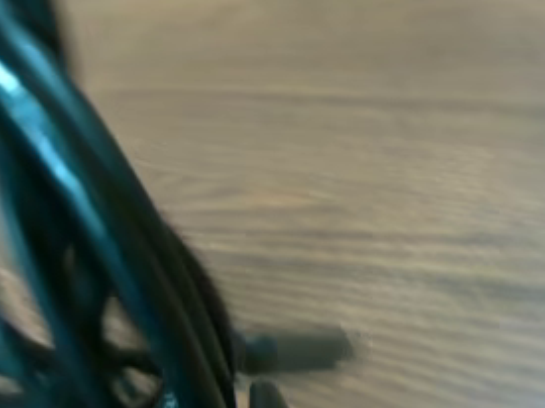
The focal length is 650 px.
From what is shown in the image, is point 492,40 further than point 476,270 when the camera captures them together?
Yes

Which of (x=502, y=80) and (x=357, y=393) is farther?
(x=502, y=80)

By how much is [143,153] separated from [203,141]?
61 millimetres

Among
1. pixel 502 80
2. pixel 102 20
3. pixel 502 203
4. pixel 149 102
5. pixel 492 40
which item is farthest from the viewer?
pixel 102 20

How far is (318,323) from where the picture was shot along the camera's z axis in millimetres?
353

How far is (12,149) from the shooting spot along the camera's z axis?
0.081 m

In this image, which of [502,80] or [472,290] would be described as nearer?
[472,290]

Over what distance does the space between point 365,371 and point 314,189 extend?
0.438ft

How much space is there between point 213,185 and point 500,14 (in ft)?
0.759

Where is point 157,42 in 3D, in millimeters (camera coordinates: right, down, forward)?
(-121, -169, 660)

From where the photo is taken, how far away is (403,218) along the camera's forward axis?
0.370m

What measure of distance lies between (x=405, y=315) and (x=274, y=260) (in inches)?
3.72

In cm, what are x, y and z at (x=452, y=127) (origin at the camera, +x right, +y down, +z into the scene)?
(10.9, -4.7, 39.6)

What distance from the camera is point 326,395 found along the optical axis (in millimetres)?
324

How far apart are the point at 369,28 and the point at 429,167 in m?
0.164

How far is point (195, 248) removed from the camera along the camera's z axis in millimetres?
436

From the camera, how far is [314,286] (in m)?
0.369

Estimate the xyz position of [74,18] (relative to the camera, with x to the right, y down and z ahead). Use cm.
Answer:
(-26.2, -24.5, 82.6)

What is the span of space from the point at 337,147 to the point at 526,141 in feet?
0.391

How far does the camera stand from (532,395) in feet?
0.921

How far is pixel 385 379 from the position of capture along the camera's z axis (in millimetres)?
316

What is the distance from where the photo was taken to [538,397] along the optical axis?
279 mm

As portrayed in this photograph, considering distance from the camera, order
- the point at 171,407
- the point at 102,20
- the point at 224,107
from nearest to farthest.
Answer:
the point at 171,407, the point at 224,107, the point at 102,20
